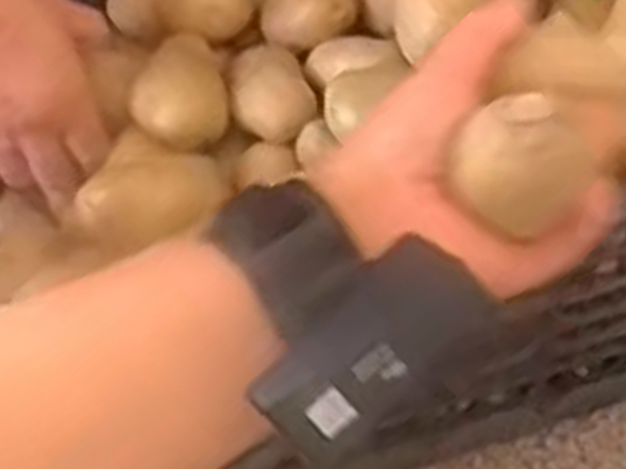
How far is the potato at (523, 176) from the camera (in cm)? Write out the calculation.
Endpoints: (482, 107), (558, 227)
Physical span ≈ 4.8 cm
Span in pixels = √((558 − 482)² + (227 − 107)²) = 142 px
Focal length ≈ 1270 px
Depth = focal length × physical span / span in pixels = 1270 × 4.8 / 142 = 42.9 cm
